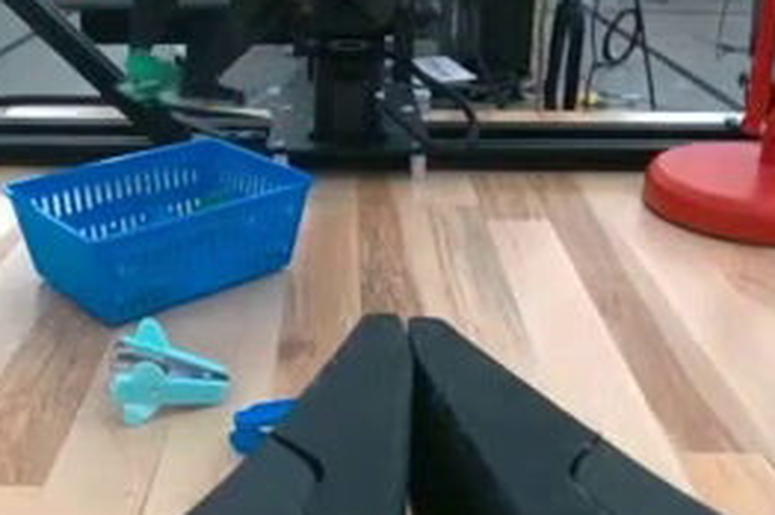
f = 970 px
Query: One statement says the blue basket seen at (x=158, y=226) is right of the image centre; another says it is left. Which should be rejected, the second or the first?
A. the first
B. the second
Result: A
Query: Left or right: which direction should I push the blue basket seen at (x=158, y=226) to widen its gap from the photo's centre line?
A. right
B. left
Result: B
